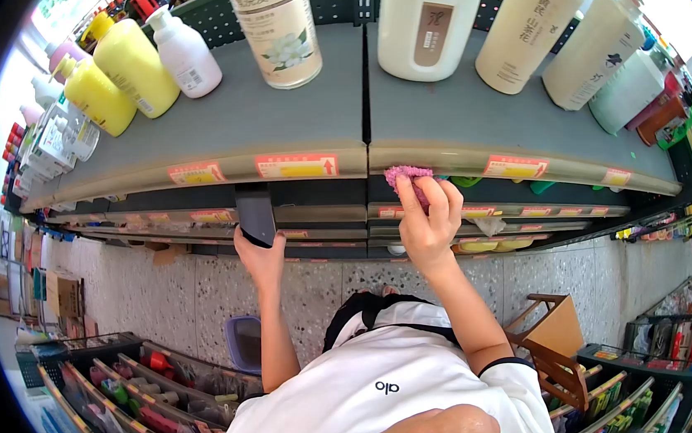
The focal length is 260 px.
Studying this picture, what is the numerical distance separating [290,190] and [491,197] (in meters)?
0.427

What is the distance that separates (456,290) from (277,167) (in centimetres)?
28.7

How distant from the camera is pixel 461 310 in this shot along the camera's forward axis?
32.9cm

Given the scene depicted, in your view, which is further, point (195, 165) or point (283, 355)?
point (283, 355)

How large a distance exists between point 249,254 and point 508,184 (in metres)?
0.557

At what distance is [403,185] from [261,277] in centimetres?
29.9

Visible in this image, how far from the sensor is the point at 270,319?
0.416 m

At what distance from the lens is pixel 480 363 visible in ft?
1.072

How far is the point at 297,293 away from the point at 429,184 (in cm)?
132.8

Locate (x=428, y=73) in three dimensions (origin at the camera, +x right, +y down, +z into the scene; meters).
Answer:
(0.096, -0.170, 0.257)

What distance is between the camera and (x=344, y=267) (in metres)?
1.456

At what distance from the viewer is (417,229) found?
272 mm

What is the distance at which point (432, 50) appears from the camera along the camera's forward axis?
0.728ft

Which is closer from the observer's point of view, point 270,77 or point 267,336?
point 270,77

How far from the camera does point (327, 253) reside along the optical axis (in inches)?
49.98

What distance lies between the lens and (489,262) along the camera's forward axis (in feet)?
4.616

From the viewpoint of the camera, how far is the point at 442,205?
0.252 meters

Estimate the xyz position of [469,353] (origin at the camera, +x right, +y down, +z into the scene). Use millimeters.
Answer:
(199, 224, 336)

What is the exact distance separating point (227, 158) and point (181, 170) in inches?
3.08

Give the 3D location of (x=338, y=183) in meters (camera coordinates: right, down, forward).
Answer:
(-0.016, -0.064, 0.500)
